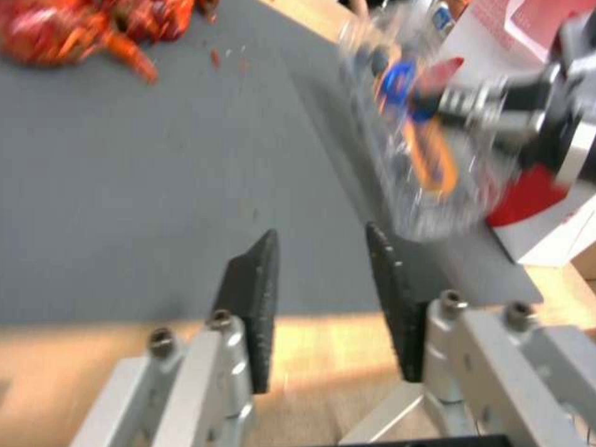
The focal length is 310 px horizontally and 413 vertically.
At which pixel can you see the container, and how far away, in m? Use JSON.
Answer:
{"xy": [417, 153], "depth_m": 0.282}

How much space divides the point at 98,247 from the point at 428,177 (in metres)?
0.252

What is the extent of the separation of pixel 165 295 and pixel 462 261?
295 mm

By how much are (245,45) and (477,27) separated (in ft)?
1.224

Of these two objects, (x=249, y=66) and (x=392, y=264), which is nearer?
(x=392, y=264)

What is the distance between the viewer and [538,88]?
240 millimetres

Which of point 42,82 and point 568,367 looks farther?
point 42,82

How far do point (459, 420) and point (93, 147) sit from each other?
19.8 cm

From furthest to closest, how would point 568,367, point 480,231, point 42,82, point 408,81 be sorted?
point 480,231
point 408,81
point 42,82
point 568,367

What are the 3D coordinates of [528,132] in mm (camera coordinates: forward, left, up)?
(237, -181, 54)

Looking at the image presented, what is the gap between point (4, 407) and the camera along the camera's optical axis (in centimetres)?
10.5

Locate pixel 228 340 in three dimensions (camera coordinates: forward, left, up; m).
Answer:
(0.082, 0.019, -0.024)

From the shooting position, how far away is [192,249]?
0.171 metres

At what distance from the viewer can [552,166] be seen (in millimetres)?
242

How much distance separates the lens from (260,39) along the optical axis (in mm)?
364

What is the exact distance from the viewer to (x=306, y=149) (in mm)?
286

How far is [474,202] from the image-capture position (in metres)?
0.264

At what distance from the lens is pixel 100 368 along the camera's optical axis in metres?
0.123
